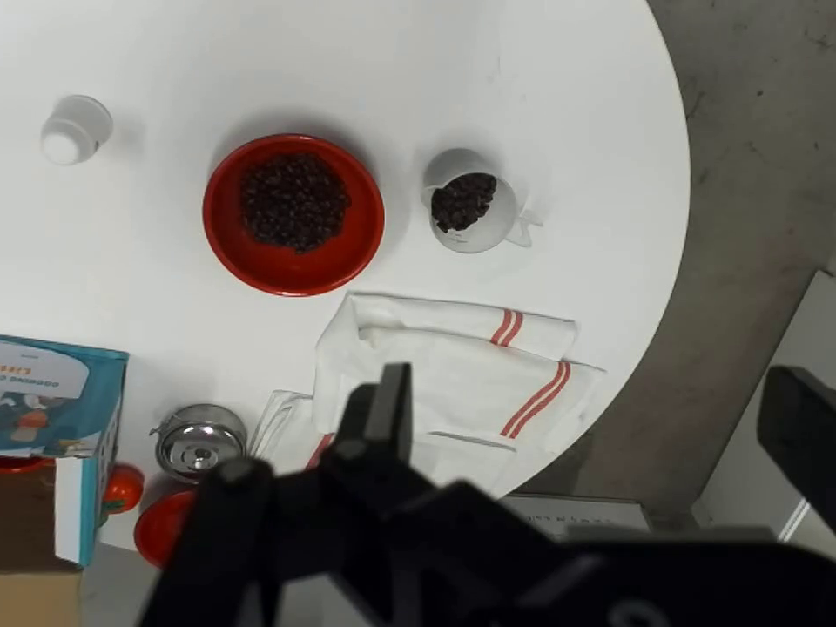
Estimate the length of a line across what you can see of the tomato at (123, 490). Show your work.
Physical size ≈ 5.6 cm
Edge pixels: (116, 514), (132, 466)
Apparent size = √((132 − 116)² + (514 − 466)²) = 51 px
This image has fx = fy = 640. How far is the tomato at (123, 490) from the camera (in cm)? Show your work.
Depth = focal length × physical size ÷ apparent size = 640 × 5.6 ÷ 51 = 70.3 cm
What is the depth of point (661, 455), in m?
1.751
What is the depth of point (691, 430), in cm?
172.1
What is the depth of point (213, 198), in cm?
54.9
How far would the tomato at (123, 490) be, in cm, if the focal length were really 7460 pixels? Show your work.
Depth = focal length × physical size ÷ apparent size = 7460 × 5.6 ÷ 51 = 819.1 cm
